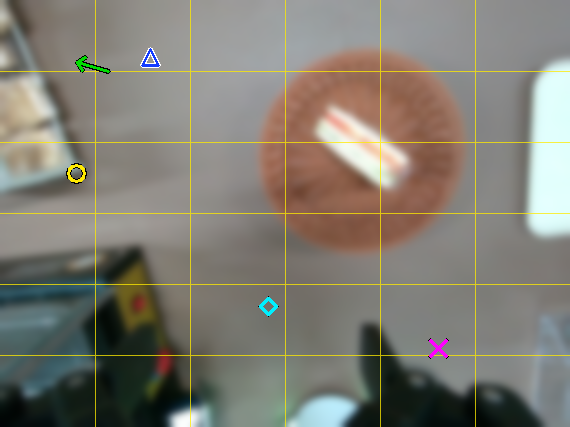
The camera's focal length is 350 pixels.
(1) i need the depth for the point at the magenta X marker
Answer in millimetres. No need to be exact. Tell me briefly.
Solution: Its depth is about 648 mm.
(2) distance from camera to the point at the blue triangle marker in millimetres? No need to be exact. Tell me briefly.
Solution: Looks like 526 mm.
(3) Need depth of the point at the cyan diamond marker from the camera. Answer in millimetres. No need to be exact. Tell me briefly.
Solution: Around 646 mm.
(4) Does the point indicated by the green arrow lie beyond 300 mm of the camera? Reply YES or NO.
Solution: YES
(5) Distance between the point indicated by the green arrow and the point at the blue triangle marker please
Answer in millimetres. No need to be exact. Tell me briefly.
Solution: Looks like 119 mm.
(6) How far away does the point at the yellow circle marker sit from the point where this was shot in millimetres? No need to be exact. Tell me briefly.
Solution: Roughly 592 mm from the viewpoint.
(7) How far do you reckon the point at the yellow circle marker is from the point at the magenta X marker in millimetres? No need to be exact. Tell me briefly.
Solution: My estimate is 728 mm.
